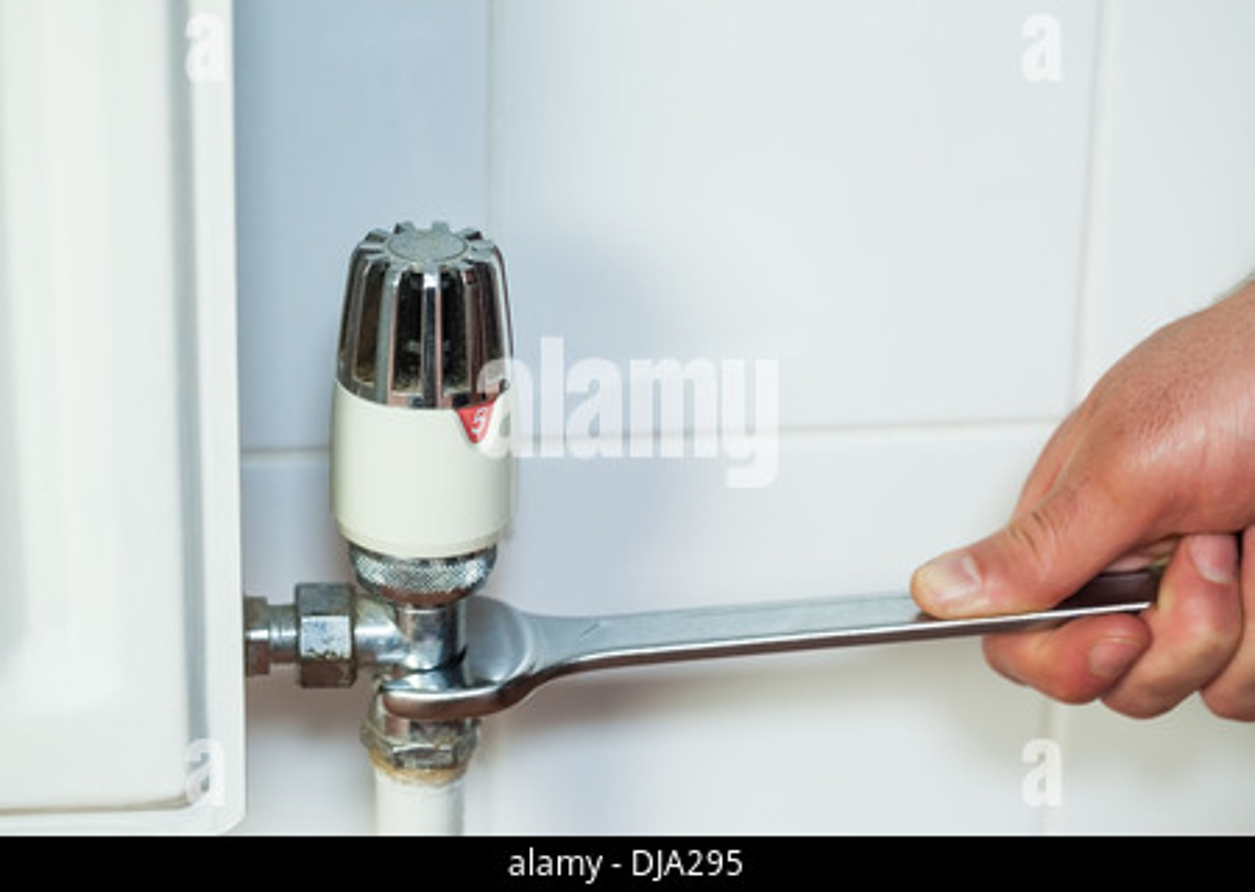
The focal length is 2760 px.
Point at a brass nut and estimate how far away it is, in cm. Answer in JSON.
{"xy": [324, 636], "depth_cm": 70.1}
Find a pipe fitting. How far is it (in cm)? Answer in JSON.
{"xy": [419, 742], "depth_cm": 71.2}
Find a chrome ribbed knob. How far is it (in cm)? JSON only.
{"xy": [422, 408], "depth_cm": 65.5}
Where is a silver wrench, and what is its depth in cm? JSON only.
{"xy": [698, 636], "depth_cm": 71.5}
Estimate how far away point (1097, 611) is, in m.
0.745
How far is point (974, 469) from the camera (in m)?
0.816
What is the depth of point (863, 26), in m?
0.763
